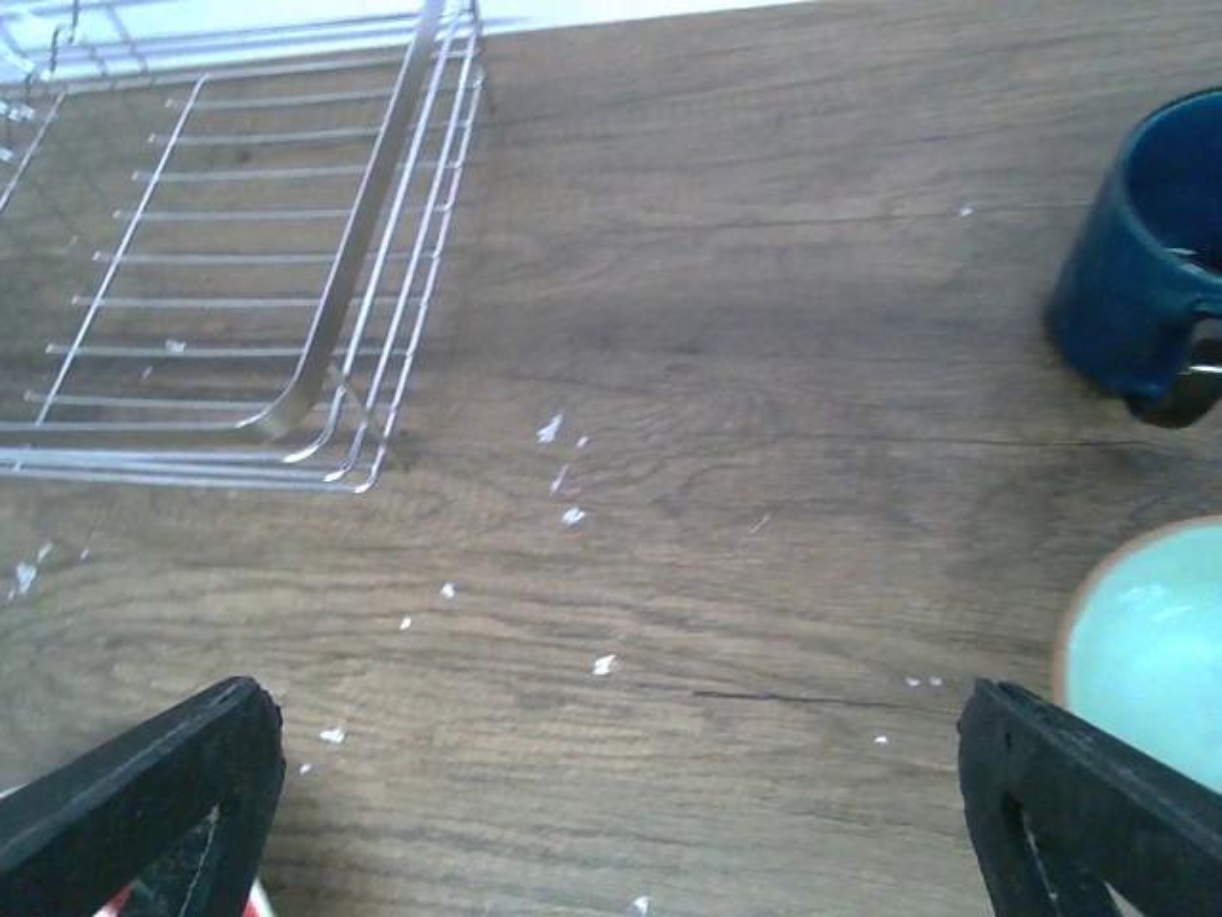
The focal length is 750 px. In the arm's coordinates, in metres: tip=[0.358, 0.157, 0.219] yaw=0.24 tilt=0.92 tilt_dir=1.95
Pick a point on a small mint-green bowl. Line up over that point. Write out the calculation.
Small mint-green bowl: pixel (1138, 640)
Where the gripper would land: (718, 796)
Error right in the picture ≈ 0.147 m
Error up in the picture ≈ 0.047 m
Picture right, in the arm's axes = (cos(yaw), sin(yaw)) = (cos(0.24), sin(0.24)) = (0.971, 0.238)
Picture up, in the arm's axes = (-sin(yaw), cos(yaw)) = (-0.238, 0.971)
Move = error right × picture right + error up × picture up = 0.147 × (0.971, 0.238) + 0.047 × (-0.238, 0.971) = (0.132, 0.081) m
Target = tip + move = (0.358, 0.157) + (0.132, 0.081) = (0.490, 0.238) m
Distance to move = √(0.132² + 0.081²) = 0.155 m
Lined up before the move (within 0.02 m)? 0.155 ≥ 0.02, so no
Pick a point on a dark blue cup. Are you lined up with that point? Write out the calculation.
Dark blue cup: pixel (1135, 300)
Where the gripper would land: (718, 796)
Error right in the picture ≈ 0.160 m
Error up in the picture ≈ 0.157 m
Picture right, in the arm's axes = (cos(yaw), sin(yaw)) = (cos(0.24), sin(0.24)) = (0.971, 0.238)
Picture up, in the arm's axes = (-sin(yaw), cos(yaw)) = (-0.238, 0.971)
Move = error right × picture right + error up × picture up = 0.160 × (0.971, 0.238) + 0.157 × (-0.238, 0.971) = (0.118, 0.191) m
Target = tip + move = (0.358, 0.157) + (0.118, 0.191) = (0.476, 0.348) m
Distance to move = √(0.118² + 0.191²) = 0.225 m
Lined up (within 0.02 m)? 0.225 ≥ 0.02, so no
